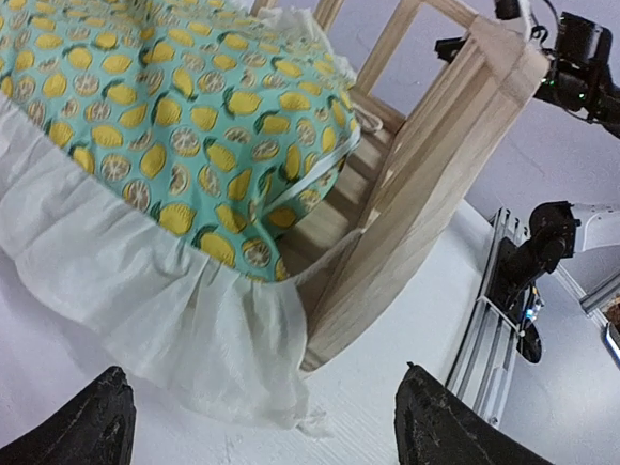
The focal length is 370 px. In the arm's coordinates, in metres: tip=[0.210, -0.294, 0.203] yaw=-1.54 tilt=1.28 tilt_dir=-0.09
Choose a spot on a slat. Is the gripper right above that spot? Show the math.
Slat: pixel (407, 10)
Where the gripper would land: (169, 453)
Error right in the picture ~ 0.150 m
Error up in the picture ~ 0.393 m
Picture right, in the arm's axes = (cos(yaw), sin(yaw)) = (cos(-1.54), sin(-1.54)) = (0.031, -1.000)
Picture up, in the arm's axes = (-sin(yaw), cos(yaw)) = (1.000, 0.031)
Move = error right * picture right + error up * picture up = 0.150 * (0.031, -1.000) + 0.393 * (1.000, 0.031) = (0.398, -0.138) m
Goal = tip + move = (0.210, -0.294) + (0.398, -0.138) = (0.608, -0.432) m
Length of the move = sqrt(0.398**2 + (-0.138)**2) = 0.421 m
Lined up (within 0.02 m)? 0.421 >= 0.02, so no
